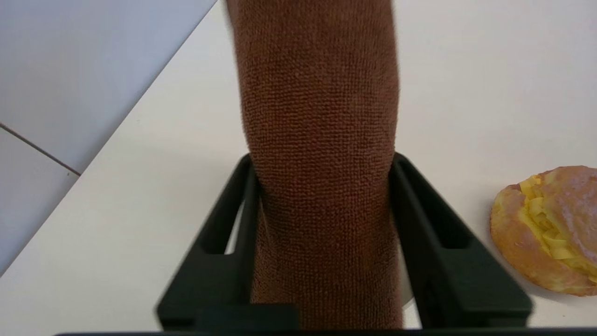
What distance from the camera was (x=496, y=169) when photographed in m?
0.24

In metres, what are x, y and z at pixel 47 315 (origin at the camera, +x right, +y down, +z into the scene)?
(-0.187, 0.113, 0.226)

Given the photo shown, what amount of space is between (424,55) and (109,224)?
1.115 ft

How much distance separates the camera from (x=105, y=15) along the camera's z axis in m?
0.28

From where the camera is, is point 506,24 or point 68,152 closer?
point 68,152

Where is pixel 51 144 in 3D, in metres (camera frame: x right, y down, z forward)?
(-0.217, -0.019, 0.265)

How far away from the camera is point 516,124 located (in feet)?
0.83

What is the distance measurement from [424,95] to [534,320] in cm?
19.1

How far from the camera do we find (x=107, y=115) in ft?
1.01

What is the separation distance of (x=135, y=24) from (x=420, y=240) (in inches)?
13.79

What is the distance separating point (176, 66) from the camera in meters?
0.35

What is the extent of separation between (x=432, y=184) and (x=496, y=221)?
0.05 metres

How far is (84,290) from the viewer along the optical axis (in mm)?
230

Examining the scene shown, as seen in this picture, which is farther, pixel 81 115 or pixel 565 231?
pixel 81 115

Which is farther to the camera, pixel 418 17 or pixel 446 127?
pixel 418 17

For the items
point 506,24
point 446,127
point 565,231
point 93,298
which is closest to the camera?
point 565,231

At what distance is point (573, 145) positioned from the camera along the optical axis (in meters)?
0.24

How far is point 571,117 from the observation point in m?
0.25

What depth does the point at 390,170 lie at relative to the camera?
0.339ft

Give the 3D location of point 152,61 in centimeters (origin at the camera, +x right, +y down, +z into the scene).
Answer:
(-16.4, -12.0, 34.3)

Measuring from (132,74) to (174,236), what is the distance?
0.19 meters

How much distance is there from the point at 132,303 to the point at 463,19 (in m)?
0.42

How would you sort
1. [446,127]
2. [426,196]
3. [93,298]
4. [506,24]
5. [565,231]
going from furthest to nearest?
[506,24] > [446,127] > [93,298] > [565,231] > [426,196]
